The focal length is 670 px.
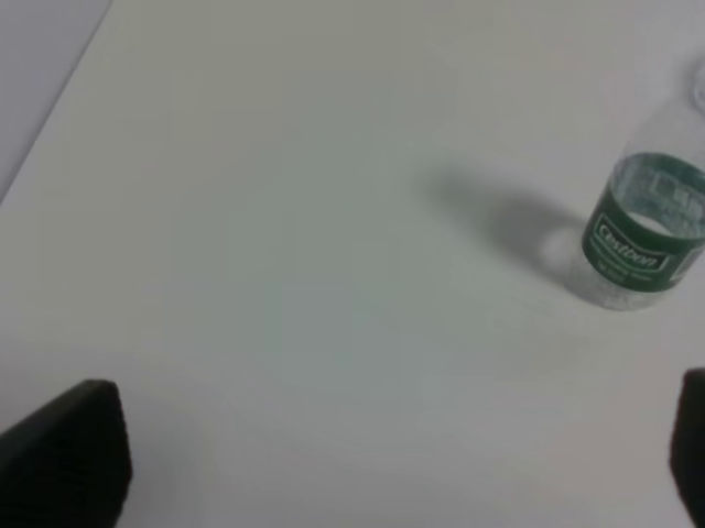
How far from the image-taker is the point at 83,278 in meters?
0.431

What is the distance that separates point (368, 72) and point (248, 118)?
11.2 centimetres

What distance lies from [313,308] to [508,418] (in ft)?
0.430

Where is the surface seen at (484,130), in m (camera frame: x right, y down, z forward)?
(0.102, -0.100, 0.517)

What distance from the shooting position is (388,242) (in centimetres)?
44.5

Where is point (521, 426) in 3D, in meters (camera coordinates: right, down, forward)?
(0.091, 0.089, 0.361)

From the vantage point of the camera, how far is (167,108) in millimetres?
539

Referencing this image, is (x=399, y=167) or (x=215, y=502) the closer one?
(x=215, y=502)

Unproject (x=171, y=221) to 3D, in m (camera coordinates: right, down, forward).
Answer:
(-0.124, -0.027, 0.460)

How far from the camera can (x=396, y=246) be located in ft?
1.451

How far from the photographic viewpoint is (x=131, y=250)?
445 mm

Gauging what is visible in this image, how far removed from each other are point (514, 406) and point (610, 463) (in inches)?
2.14

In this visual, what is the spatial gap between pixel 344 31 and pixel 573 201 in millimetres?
269

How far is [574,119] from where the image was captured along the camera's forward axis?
524mm

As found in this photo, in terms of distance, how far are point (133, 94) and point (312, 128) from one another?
0.504 feet

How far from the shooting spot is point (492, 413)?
14.39 inches

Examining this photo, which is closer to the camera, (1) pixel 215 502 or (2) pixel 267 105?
(1) pixel 215 502

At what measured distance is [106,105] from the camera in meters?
0.542

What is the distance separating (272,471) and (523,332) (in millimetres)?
166

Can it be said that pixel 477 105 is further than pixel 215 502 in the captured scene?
Yes

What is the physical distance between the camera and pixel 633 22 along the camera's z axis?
2.003 feet
